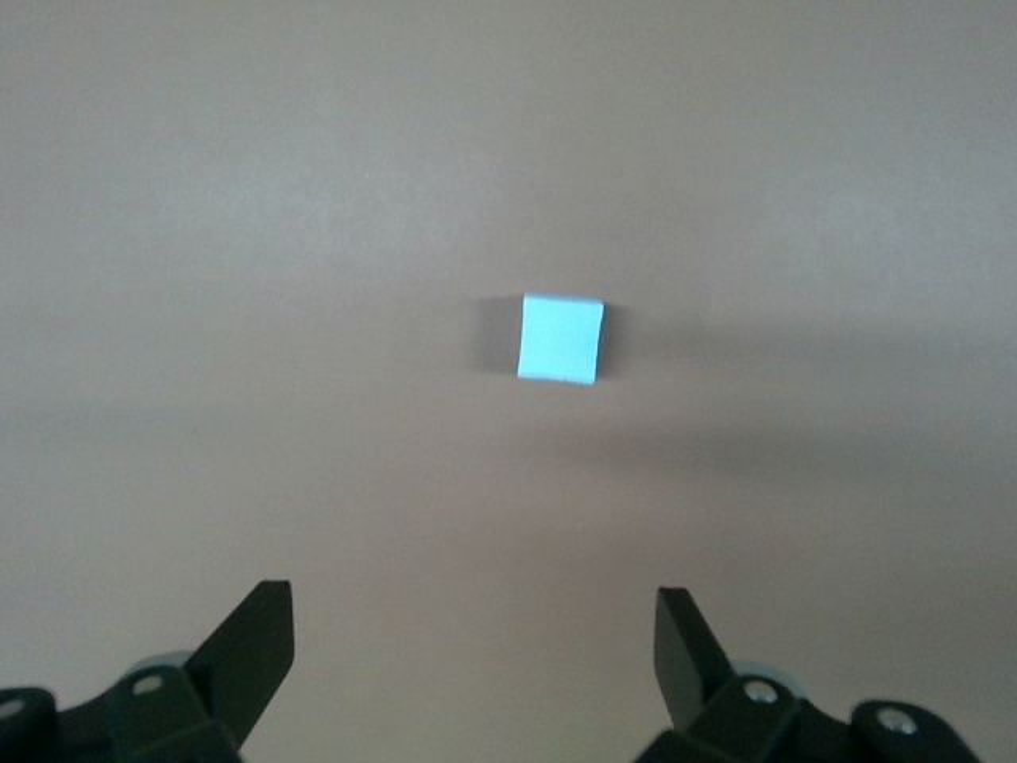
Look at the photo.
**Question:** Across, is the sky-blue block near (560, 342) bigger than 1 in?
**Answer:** yes

